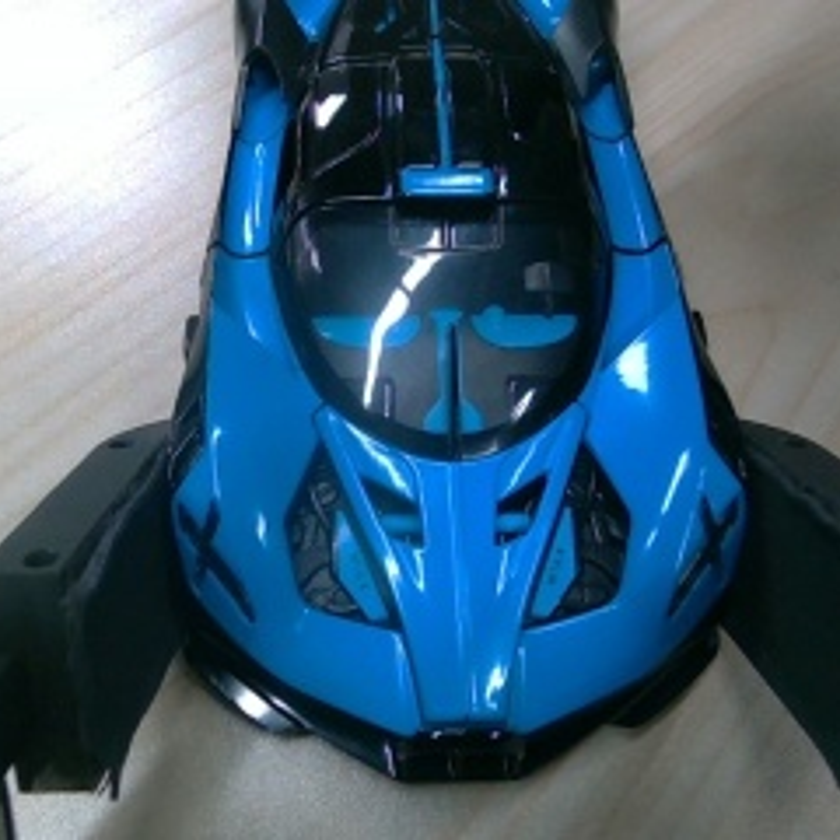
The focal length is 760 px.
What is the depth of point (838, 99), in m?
0.16
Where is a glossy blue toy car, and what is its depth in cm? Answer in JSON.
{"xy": [453, 446], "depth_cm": 7.7}
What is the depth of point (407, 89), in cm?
8.9
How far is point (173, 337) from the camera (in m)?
0.13
